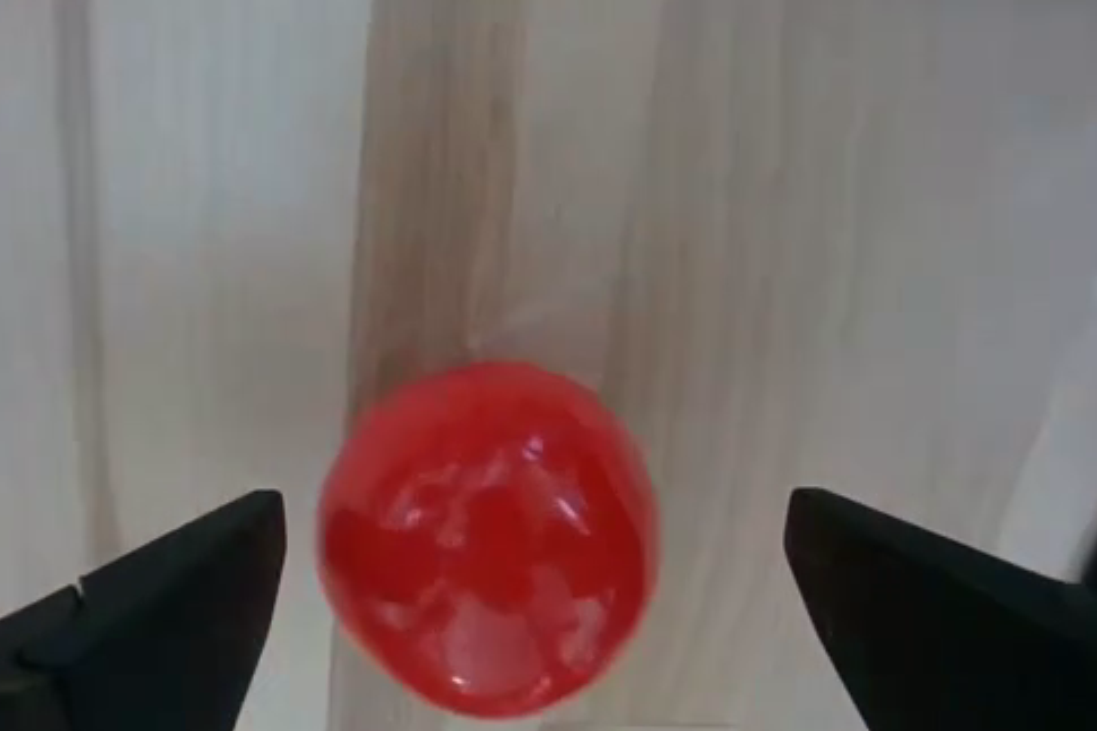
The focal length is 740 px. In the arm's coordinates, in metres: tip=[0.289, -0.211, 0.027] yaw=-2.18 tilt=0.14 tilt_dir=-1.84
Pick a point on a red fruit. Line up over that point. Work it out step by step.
Red fruit: at (487, 542)
Spot straight below the gripper: (544, 528)
Error right in the image ≈ -0.010 m
Error up in the image ≈ 0.006 m
Image right, in the arm's axes = (cos(yaw), sin(yaw)) = (cos(-2.18), sin(-2.18)) = (-0.572, -0.820)
Image up, in the arm's axes = (-sin(yaw), cos(yaw)) = (0.820, -0.572)
Move = error right * image right + error up * image up = -0.010 * (-0.572, -0.820) + 0.006 * (0.820, -0.572) = (0.011, 0.005) m
Target = tip + move = (0.289, -0.211) + (0.011, 0.005) = (0.300, -0.206) m
Distance to move = sqrt(0.011^2 + 0.005^2) = 0.012 m
Already lined up (within 0.02 m)? 0.012 < 0.02, so yes
